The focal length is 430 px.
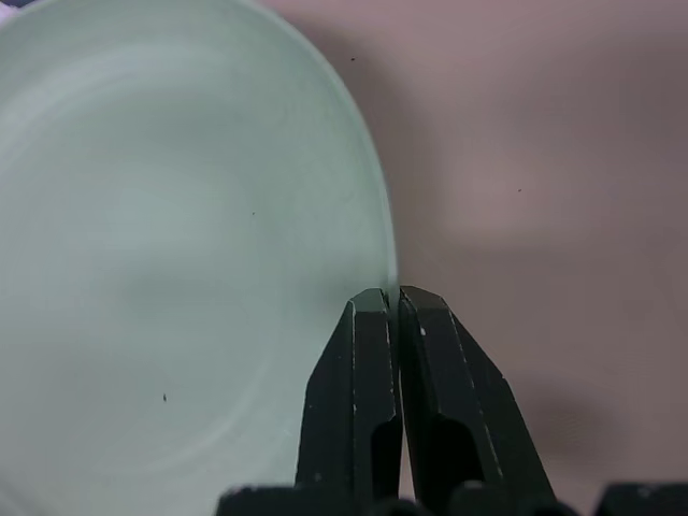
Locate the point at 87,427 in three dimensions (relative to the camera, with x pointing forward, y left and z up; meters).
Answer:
(0.141, 0.084, -0.057)

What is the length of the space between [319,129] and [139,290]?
7.7cm

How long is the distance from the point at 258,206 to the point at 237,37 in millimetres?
50

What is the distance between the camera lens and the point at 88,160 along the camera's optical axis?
0.147m

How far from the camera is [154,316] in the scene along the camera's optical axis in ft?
0.437

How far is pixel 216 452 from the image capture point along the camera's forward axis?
128mm

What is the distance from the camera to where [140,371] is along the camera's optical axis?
0.134 m

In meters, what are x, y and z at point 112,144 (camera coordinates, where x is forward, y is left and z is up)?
(0.144, 0.078, 0.039)

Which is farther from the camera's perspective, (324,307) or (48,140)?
(48,140)

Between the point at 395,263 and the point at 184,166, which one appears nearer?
the point at 395,263

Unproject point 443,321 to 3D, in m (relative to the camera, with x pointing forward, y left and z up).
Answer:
(0.079, -0.019, -0.012)

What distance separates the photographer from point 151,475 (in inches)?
5.27

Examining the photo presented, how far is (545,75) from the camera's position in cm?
12.0

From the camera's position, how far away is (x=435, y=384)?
0.068 metres

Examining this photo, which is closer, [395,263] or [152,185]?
[395,263]

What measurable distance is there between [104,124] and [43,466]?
0.120m

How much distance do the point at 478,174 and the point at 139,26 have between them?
0.386 ft

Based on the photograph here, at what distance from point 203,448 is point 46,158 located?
117mm

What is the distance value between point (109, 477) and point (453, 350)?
5.06 inches

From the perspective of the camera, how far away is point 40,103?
0.151 m

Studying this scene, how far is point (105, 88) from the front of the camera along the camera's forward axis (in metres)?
0.144
